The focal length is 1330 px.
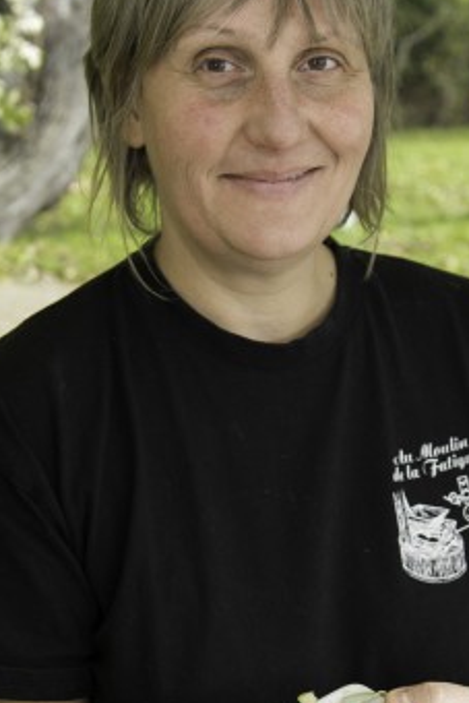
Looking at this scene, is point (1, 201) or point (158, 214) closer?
point (158, 214)

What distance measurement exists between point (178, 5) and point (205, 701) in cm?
84

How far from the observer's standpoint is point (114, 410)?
1639mm

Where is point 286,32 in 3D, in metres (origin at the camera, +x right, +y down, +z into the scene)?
(0.06, -0.38, 1.66)

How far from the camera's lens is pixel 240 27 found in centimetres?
165

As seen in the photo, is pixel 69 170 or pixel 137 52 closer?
pixel 137 52

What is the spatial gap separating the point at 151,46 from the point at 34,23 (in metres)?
3.89

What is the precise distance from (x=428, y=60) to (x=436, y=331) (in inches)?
764

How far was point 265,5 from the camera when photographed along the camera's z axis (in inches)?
65.2

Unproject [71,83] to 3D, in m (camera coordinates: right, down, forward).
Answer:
(-1.24, -2.00, 10.48)

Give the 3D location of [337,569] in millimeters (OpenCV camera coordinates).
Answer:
(132, 278, 1686)

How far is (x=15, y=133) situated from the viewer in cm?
1013

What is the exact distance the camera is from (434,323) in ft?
6.13

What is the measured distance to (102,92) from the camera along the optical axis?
1827mm

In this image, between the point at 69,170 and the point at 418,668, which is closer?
the point at 418,668

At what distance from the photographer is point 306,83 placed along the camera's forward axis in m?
1.69

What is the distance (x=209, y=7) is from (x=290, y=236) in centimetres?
28

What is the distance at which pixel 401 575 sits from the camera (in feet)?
5.64

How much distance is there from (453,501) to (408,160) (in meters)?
14.4

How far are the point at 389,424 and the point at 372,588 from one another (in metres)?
0.22

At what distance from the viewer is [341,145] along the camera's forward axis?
170cm
